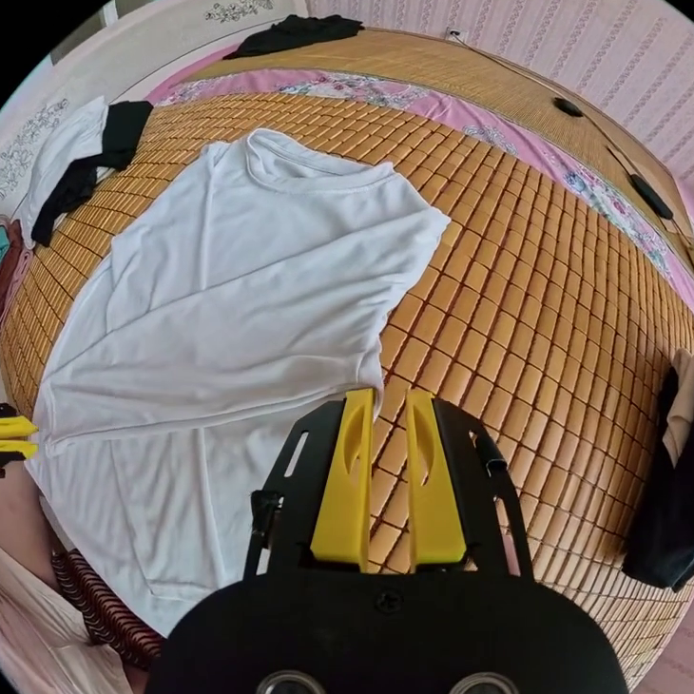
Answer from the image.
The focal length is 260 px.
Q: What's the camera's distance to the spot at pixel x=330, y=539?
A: Close to 5.5 centimetres.
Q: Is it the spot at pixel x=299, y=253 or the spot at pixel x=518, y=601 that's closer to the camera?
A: The spot at pixel x=518, y=601 sits closer.
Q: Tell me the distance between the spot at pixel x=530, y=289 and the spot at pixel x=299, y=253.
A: I'd say 26.0 centimetres.
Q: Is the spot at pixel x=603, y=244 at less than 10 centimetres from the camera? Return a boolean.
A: false
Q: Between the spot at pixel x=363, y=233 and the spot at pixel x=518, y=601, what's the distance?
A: Roughly 29.7 centimetres.
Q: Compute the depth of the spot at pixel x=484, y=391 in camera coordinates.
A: The spot at pixel x=484, y=391 sits about 23.0 centimetres away.
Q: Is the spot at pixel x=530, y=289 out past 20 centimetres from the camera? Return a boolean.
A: true
